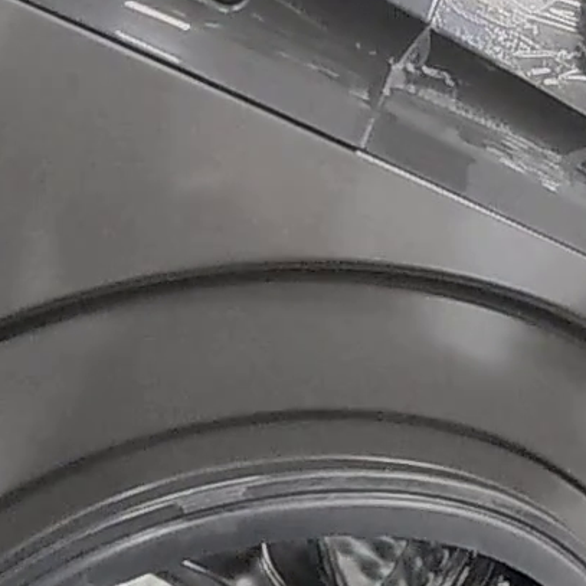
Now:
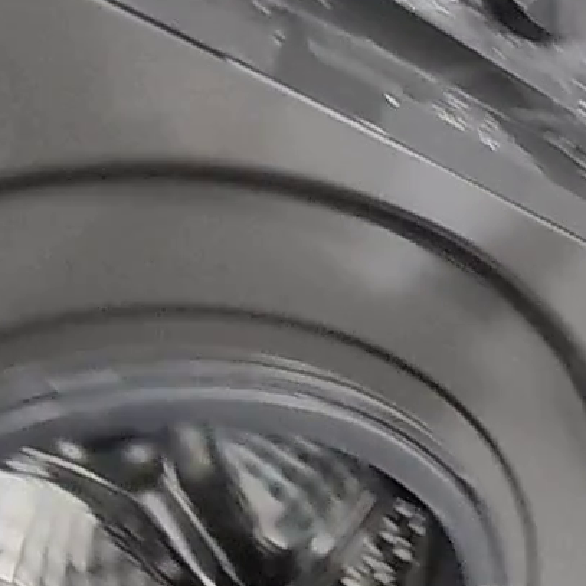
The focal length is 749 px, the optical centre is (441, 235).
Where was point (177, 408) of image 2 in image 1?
[309, 518]
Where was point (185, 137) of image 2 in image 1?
[311, 234]
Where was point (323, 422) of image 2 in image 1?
[460, 525]
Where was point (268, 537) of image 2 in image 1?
out of view
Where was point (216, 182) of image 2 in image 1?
[343, 278]
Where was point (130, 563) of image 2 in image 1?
out of view
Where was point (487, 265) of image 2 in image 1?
out of view
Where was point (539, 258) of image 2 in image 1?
out of view
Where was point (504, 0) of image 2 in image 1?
out of view
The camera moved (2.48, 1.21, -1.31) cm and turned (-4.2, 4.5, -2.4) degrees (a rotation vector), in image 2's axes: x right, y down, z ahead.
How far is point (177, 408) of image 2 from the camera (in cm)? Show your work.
In image 1: (309, 518)
Lens distortion: too large to triangulate
Depth by eye ≈ 23.8 cm
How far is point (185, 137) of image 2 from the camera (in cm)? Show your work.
In image 1: (311, 234)
Lens distortion: too large to triangulate
Depth by eye ≈ 21.7 cm
